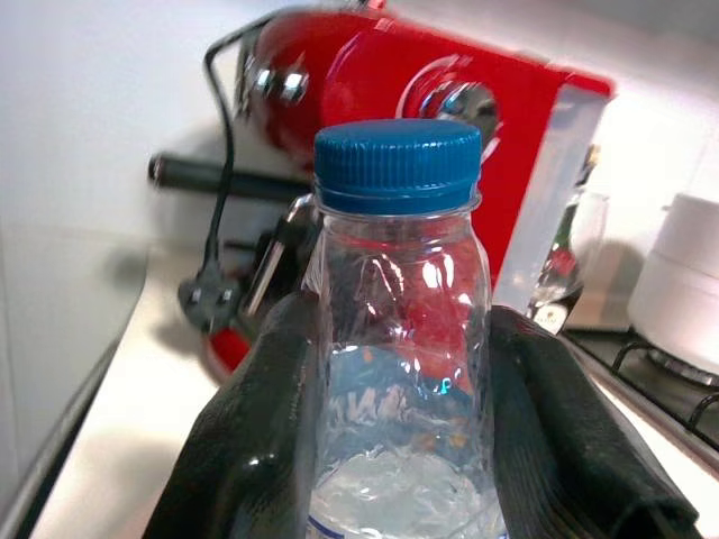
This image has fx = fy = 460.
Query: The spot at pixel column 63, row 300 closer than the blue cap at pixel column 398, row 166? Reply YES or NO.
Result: NO
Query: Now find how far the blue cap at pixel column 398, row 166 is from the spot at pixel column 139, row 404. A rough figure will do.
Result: about 30cm
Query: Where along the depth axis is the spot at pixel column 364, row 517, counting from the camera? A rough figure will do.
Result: about 10cm
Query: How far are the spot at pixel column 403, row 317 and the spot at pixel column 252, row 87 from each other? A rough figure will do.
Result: about 24cm
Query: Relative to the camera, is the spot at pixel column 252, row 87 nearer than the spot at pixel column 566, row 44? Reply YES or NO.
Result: YES
